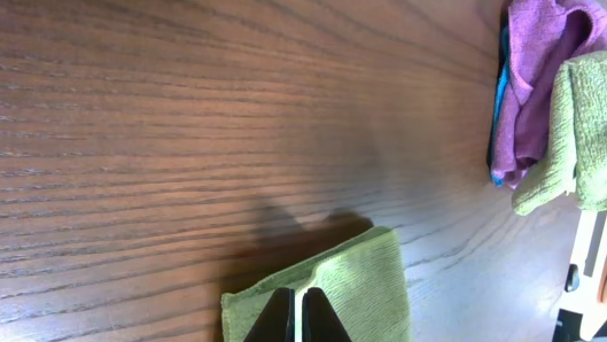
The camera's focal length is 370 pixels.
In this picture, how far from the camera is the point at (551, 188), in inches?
14.0in.
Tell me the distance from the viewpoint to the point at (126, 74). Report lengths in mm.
154mm.
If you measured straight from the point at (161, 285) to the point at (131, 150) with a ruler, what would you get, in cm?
6.9cm.
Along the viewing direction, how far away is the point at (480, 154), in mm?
390mm.
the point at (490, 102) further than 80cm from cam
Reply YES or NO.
NO.
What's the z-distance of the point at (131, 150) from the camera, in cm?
16.1cm.
